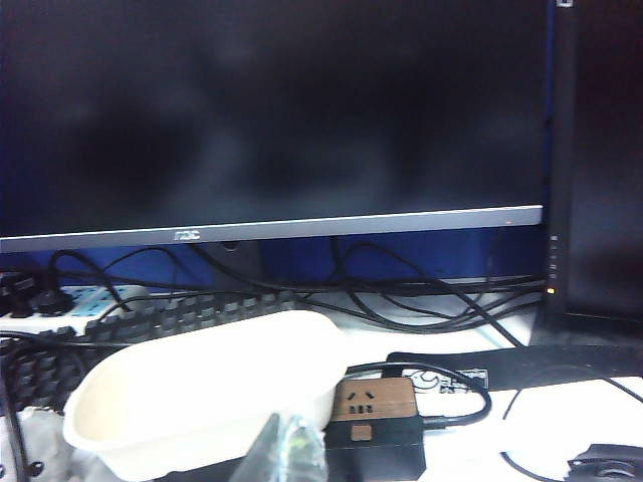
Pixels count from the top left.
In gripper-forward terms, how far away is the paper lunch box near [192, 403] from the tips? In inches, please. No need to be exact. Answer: 7 in
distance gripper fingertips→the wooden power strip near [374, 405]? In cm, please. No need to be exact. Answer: 26 cm
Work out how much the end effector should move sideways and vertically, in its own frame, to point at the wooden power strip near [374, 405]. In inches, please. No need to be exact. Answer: Right by 2 in, down by 8 in
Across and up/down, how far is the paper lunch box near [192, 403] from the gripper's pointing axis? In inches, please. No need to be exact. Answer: Left by 4 in, down by 9 in
